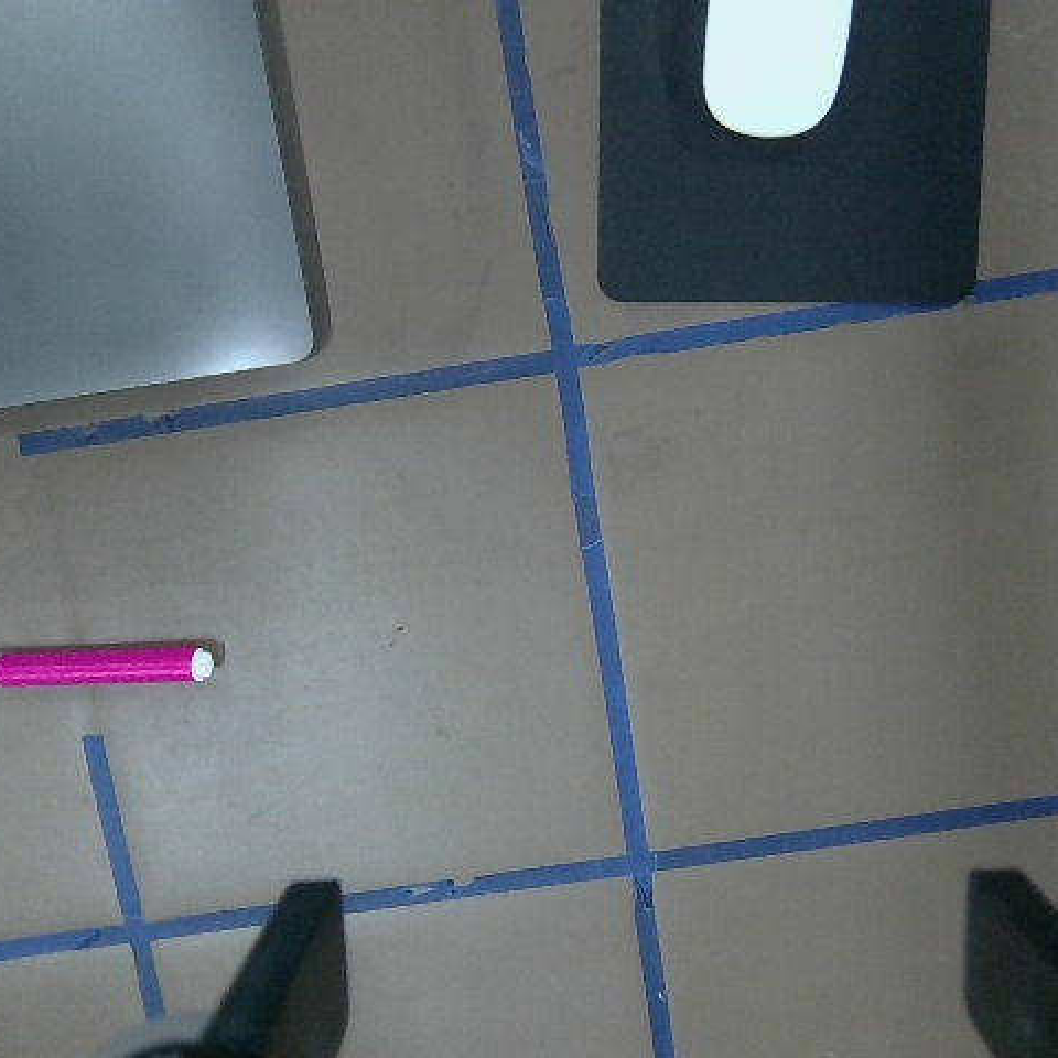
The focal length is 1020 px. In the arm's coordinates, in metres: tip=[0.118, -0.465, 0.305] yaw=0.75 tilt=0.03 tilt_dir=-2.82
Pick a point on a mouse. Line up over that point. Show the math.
Mouse: at (772, 65)
Spot straight below the gripper: (622, 601)
Gap right in the image ≈ 0.065 m
Gap up in the image ≈ 0.230 m
Image right, in the arm's axes = (cos(yaw), sin(yaw)) = (cos(0.75), sin(0.75)) = (0.732, 0.682)
Image up, in the arm's axes = (-sin(yaw), cos(yaw)) = (-0.682, 0.732)
Move = gap right * image right + gap up * image up = 0.065 * (0.732, 0.682) + 0.230 * (-0.682, 0.732) = (-0.109, 0.213) m
Target = tip + move = (0.118, -0.465) + (-0.109, 0.213) = (0.009, -0.252) m
Length of the move = sqrt((-0.109)^2 + 0.213^2) = 0.239 m
Lined up to begin with (within 0.02 m)? 0.239 >= 0.02, so no
